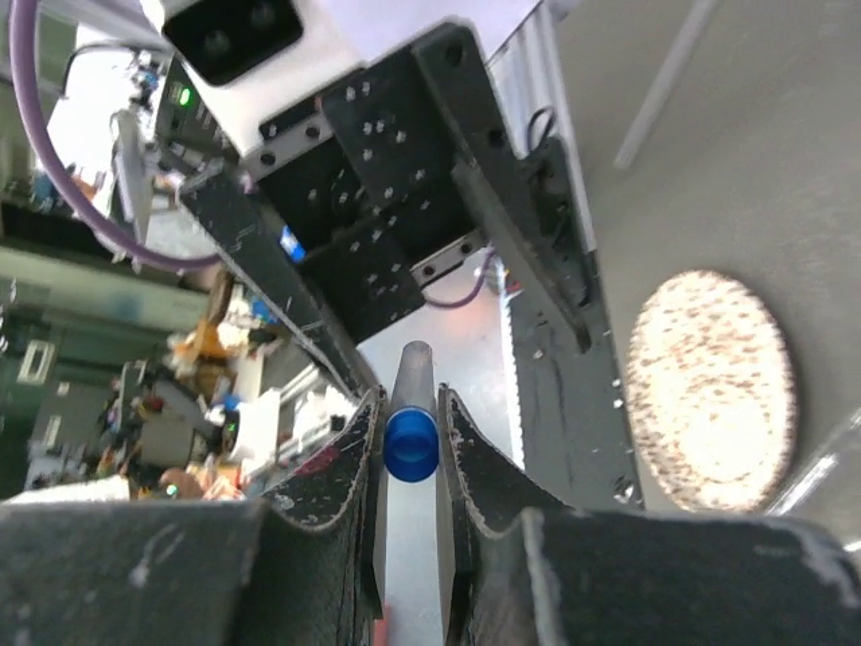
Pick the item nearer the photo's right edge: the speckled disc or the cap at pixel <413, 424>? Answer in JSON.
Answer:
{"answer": "the speckled disc"}
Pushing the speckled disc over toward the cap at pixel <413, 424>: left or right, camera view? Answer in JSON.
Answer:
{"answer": "left"}
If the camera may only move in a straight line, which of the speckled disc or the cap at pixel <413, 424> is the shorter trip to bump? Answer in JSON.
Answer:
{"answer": "the cap"}
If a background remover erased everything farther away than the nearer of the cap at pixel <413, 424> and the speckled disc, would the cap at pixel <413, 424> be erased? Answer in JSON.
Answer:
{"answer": "no"}
